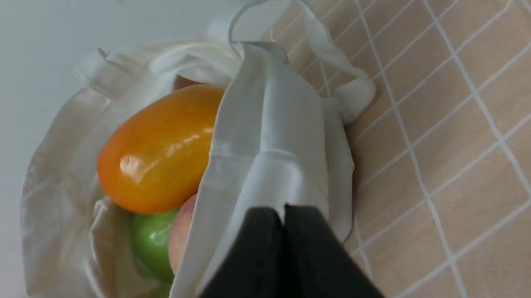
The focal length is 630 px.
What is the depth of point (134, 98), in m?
0.471
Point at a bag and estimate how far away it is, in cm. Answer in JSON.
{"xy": [280, 161], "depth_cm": 33.3}
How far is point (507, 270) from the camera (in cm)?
28.9
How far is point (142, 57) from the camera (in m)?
0.460
